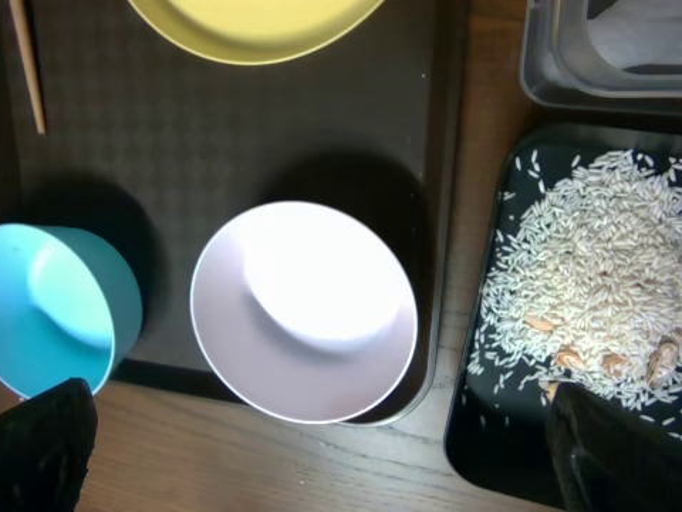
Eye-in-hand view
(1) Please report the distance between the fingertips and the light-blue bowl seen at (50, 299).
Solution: approx 30.8cm
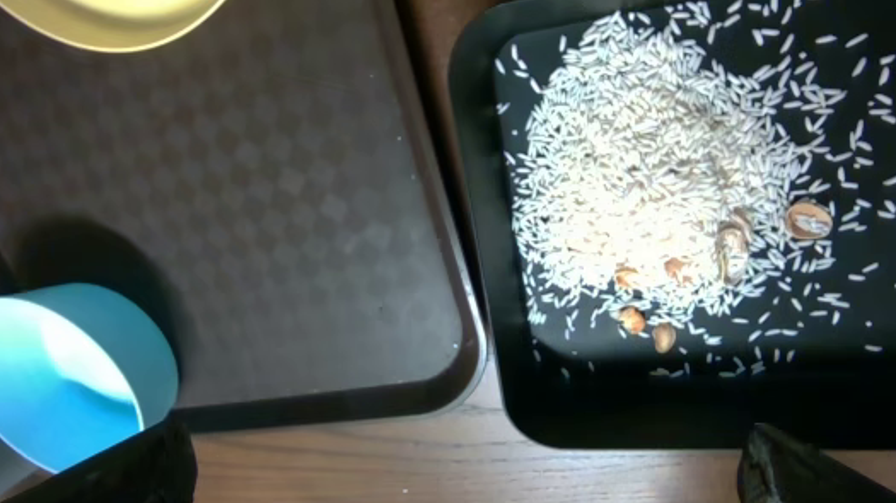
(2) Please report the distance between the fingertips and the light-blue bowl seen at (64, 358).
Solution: approx 36.0cm
